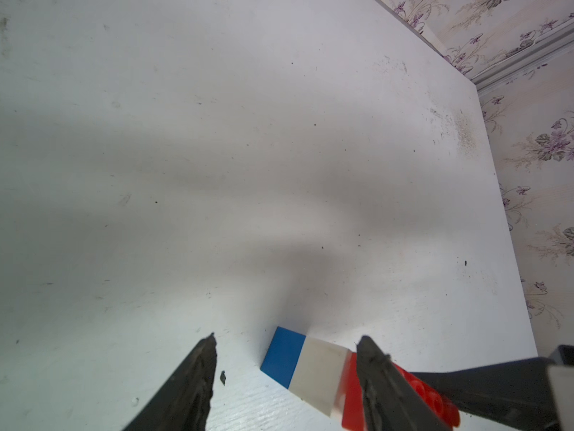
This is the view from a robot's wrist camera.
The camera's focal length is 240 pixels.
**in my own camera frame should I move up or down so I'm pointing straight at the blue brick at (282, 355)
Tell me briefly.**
Head down to aim at the blue brick at (282, 355).

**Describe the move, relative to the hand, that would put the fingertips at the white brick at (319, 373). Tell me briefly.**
0.7 inches right, 2.1 inches down and 0.9 inches forward in the hand's frame.

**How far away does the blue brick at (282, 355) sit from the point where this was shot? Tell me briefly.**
Depth: 6.9 inches.

